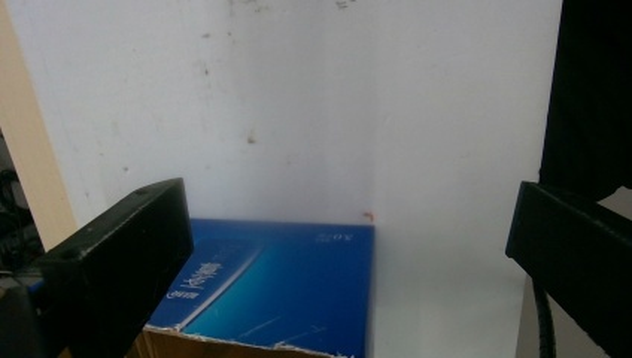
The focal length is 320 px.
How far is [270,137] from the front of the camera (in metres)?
0.311

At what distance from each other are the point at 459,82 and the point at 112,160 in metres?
0.360

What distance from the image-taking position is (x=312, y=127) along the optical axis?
0.300 meters

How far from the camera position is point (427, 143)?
0.284 metres

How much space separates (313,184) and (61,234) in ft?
1.135

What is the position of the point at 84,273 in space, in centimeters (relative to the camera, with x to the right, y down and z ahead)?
(-4.1, 1.7, 5.7)

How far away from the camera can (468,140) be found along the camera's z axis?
0.276m

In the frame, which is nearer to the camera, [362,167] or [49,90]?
[362,167]

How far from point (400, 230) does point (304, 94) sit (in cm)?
15.7

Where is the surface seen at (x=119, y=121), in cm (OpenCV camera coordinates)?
(-20.7, -6.1, 33.9)

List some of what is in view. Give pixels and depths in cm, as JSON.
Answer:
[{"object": "blue box", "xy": [276, 284], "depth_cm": 23.1}]

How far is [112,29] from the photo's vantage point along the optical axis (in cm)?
31.1

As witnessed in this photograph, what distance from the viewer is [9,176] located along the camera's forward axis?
1.256m

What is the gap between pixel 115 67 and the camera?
1.057 feet

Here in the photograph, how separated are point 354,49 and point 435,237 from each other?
188mm

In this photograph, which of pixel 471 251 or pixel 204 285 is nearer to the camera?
pixel 204 285

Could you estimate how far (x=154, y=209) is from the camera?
7.7 cm

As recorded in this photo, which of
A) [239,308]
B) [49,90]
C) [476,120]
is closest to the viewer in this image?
[239,308]
